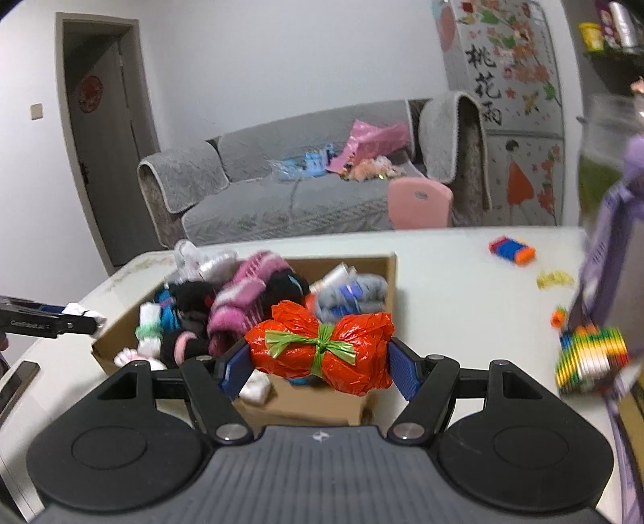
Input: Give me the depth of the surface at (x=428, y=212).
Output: approximately 0.840 m
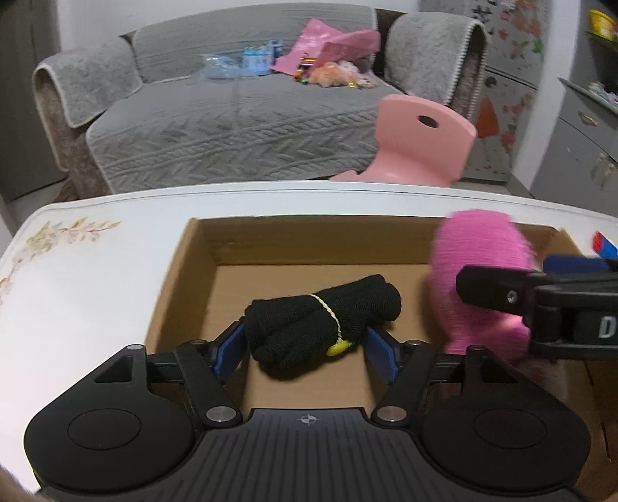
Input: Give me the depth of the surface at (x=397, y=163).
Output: approximately 0.738 m
